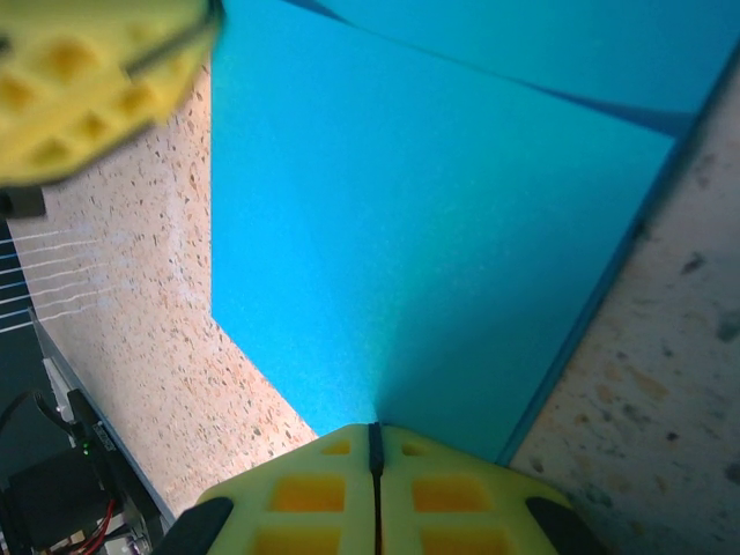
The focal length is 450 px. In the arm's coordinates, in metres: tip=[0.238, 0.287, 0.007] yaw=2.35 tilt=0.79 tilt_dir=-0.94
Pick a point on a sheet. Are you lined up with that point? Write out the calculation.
Sheet: at (405, 231)
Spot straight below the gripper: (385, 445)
Error right in the image ≈ 0.006 m
Error up in the image ≈ 0.047 m
Image right, in the arm's axes = (cos(yaw), sin(yaw)) = (cos(2.35), sin(2.35)) = (-0.703, 0.711)
Image up, in the arm's axes = (-sin(yaw), cos(yaw)) = (-0.711, -0.703)
Move = error right × image right + error up × image up = 0.006 × (-0.703, 0.711) + 0.047 × (-0.711, -0.703) = (-0.038, -0.029) m
Target = tip + move = (0.238, 0.287) + (-0.038, -0.029) = (0.200, 0.258) m
Distance to move = √((-0.038)² + (-0.029)²) = 0.048 m
Lined up (within 0.02 m)? 0.048 ≥ 0.02, so no
